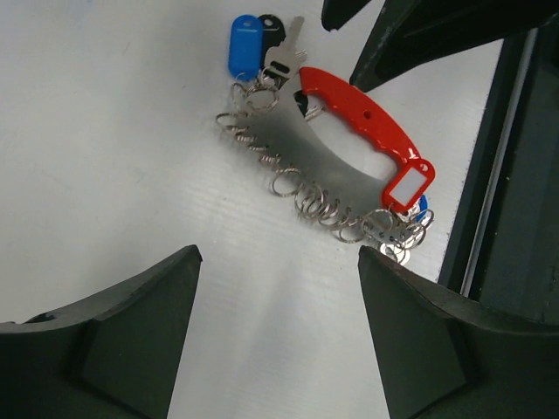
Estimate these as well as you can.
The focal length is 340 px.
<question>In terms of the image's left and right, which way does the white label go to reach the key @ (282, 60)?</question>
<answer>left</answer>
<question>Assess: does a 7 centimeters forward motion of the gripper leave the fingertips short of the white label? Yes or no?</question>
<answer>Yes</answer>
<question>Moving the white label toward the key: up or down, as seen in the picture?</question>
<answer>up</answer>
